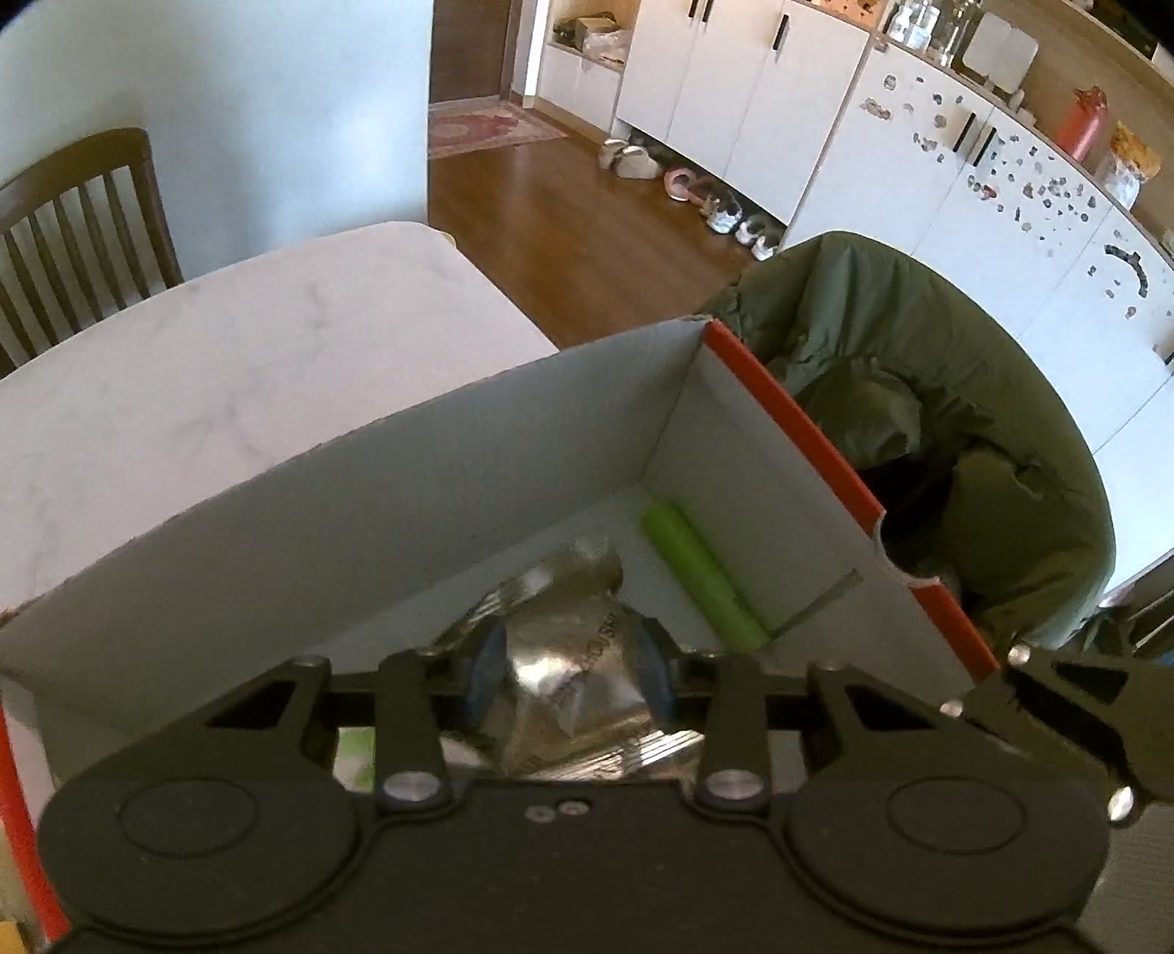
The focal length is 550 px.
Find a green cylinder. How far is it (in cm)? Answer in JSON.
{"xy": [701, 577], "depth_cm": 23.7}
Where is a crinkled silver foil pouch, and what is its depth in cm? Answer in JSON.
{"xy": [573, 661], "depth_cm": 19.2}
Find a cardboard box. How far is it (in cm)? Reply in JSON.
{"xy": [367, 500], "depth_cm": 15.9}
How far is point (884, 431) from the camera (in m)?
0.467
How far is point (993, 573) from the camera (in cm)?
41.7
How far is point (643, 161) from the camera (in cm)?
190.1
